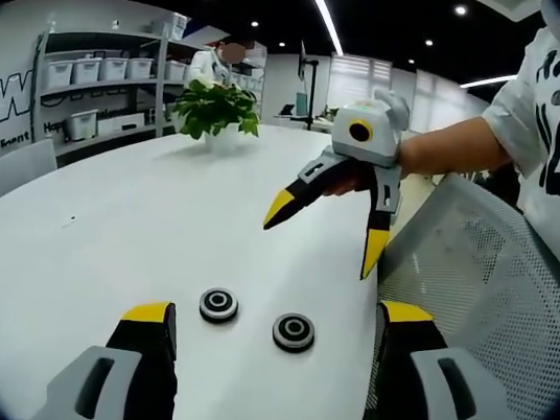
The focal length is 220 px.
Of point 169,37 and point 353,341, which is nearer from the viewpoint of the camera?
point 353,341

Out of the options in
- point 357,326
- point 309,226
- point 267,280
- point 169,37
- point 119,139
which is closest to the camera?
point 357,326

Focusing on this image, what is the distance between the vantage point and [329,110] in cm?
418.8

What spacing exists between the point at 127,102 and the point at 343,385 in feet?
10.43

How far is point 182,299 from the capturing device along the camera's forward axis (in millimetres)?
231

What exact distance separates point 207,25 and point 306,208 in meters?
4.02

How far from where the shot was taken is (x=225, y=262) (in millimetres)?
302

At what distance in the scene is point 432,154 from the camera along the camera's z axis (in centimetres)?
25.6

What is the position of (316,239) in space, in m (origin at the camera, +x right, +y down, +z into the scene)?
(0.062, 0.052, 0.378)

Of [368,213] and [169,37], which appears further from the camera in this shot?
[169,37]

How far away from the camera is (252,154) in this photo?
0.89m

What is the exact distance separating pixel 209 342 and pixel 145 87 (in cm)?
293.0

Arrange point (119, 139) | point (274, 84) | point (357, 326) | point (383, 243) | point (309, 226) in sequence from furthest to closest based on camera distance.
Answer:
point (274, 84) > point (119, 139) > point (309, 226) > point (357, 326) > point (383, 243)

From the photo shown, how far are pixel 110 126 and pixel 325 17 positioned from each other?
3.30 metres

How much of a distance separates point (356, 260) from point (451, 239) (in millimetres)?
155

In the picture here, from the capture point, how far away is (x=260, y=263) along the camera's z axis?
0.31 metres

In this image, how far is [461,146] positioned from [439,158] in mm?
45

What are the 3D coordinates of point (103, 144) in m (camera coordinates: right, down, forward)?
(-2.062, -0.741, 1.892)

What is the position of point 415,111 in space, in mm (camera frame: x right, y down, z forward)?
(3238, -2348, 4192)

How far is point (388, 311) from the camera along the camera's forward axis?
9.0cm

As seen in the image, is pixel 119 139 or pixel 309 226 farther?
pixel 119 139

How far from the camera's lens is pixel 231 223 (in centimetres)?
40.0

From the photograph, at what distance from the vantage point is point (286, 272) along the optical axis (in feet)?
0.98
